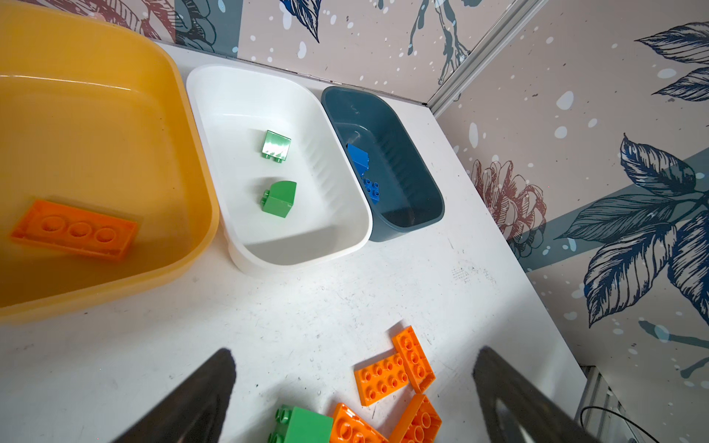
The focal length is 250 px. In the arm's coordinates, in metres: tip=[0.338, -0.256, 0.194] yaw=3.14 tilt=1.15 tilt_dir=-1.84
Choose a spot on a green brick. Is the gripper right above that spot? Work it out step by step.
Green brick: pixel (301, 426)
Going straight down, the gripper lands at: (247, 386)
Gap right in the image ≈ 0.043 m
Gap up in the image ≈ -0.027 m
Image right, in the arm's axes = (cos(yaw), sin(yaw)) = (cos(3.14), sin(3.14)) = (-1.000, 0.002)
Image up, in the arm's axes = (-sin(yaw), cos(yaw)) = (-0.002, -1.000)
Move = gap right × image right + gap up × image up = 0.043 × (-1.000, 0.002) + (-0.027) × (-0.002, -1.000) = (-0.043, 0.027) m
Target = tip + move = (0.338, -0.256) + (-0.043, 0.027) = (0.295, -0.229) m
Distance to move = √((-0.043)² + 0.027²) = 0.051 m
Lined up (within 0.02 m)? 0.051 ≥ 0.02, so no
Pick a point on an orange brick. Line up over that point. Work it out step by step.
Orange brick: pixel (382, 377)
Going straight down, the gripper lands at: (247, 386)
Gap right in the image ≈ 0.143 m
Gap up in the image ≈ 0.009 m
Image right, in the arm's axes = (cos(yaw), sin(yaw)) = (cos(3.14), sin(3.14)) = (-1.000, 0.002)
Image up, in the arm's axes = (-sin(yaw), cos(yaw)) = (-0.002, -1.000)
Move = gap right × image right + gap up × image up = 0.143 × (-1.000, 0.002) + 0.009 × (-0.002, -1.000) = (-0.143, -0.009) m
Target = tip + move = (0.338, -0.256) + (-0.143, -0.009) = (0.195, -0.265) m
Distance to move = √((-0.143)² + (-0.009)²) = 0.143 m
Lined up to begin with (within 0.02 m)? 0.143 ≥ 0.02, so no
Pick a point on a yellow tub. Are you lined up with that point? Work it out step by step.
Yellow tub: pixel (102, 148)
Going straight down, the gripper lands at: (247, 386)
Gap right in the image ≈ -0.178 m
Gap up in the image ≈ 0.179 m
Image right, in the arm's axes = (cos(yaw), sin(yaw)) = (cos(3.14), sin(3.14)) = (-1.000, 0.002)
Image up, in the arm's axes = (-sin(yaw), cos(yaw)) = (-0.002, -1.000)
Move = gap right × image right + gap up × image up = -0.178 × (-1.000, 0.002) + 0.179 × (-0.002, -1.000) = (0.178, -0.179) m
Target = tip + move = (0.338, -0.256) + (0.178, -0.179) = (0.516, -0.435) m
Distance to move = √(0.178² + (-0.179)²) = 0.252 m
Lined up (within 0.02 m)? 0.252 ≥ 0.02, so no
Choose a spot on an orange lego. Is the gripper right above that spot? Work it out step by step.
Orange lego: pixel (57, 226)
Going straight down, the gripper lands at: (247, 386)
Gap right in the image ≈ -0.166 m
Gap up in the image ≈ 0.094 m
Image right, in the arm's axes = (cos(yaw), sin(yaw)) = (cos(3.14), sin(3.14)) = (-1.000, 0.002)
Image up, in the arm's axes = (-sin(yaw), cos(yaw)) = (-0.002, -1.000)
Move = gap right × image right + gap up × image up = -0.166 × (-1.000, 0.002) + 0.094 × (-0.002, -1.000) = (0.166, -0.094) m
Target = tip + move = (0.338, -0.256) + (0.166, -0.094) = (0.504, -0.350) m
Distance to move = √(0.166² + (-0.094)²) = 0.191 m
Lined up (within 0.02 m)? 0.191 ≥ 0.02, so no
